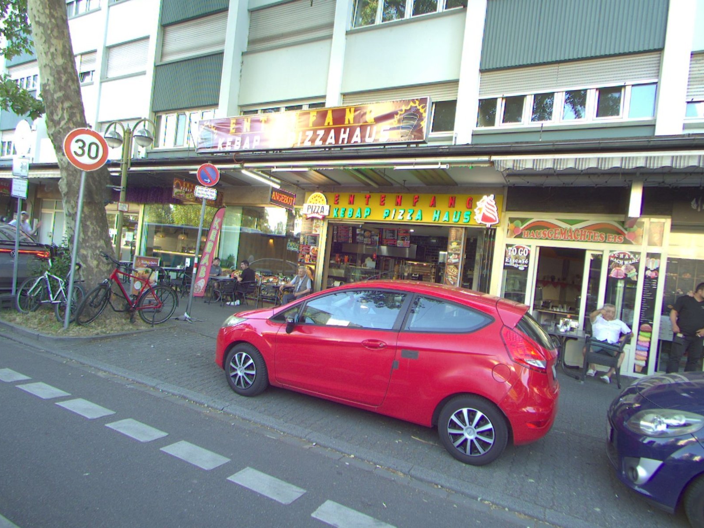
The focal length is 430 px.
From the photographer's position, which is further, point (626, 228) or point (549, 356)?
point (626, 228)

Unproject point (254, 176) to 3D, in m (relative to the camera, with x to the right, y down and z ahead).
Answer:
(-2.46, -2.11, 10.91)

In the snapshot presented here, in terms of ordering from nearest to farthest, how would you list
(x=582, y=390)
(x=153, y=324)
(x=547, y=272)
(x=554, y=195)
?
(x=582, y=390) < (x=153, y=324) < (x=554, y=195) < (x=547, y=272)

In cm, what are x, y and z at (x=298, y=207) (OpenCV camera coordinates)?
(-146, -146, 1174)

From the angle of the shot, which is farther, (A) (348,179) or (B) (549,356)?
(A) (348,179)

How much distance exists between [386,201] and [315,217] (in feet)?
6.48

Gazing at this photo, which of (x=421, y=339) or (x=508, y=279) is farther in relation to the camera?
(x=508, y=279)

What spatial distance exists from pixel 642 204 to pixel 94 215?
871 centimetres

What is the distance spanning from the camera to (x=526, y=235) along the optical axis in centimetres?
909

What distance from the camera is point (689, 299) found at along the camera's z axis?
7.62m

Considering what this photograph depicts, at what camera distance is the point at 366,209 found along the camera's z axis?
10.7 meters

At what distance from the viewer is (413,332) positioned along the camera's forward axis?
407 cm

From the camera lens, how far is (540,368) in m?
3.77

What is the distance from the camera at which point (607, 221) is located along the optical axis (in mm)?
8445

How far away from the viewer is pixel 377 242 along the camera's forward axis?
14.2m

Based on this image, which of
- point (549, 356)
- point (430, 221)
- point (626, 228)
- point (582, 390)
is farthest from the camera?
point (430, 221)

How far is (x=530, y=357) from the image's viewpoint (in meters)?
3.73

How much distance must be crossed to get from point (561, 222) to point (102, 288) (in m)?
8.44

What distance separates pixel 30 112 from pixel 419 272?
39.7 ft

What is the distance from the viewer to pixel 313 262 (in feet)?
37.5

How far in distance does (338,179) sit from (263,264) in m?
4.94

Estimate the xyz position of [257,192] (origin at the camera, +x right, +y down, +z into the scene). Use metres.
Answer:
(-2.73, -1.97, 12.44)

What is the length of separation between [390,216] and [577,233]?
391cm
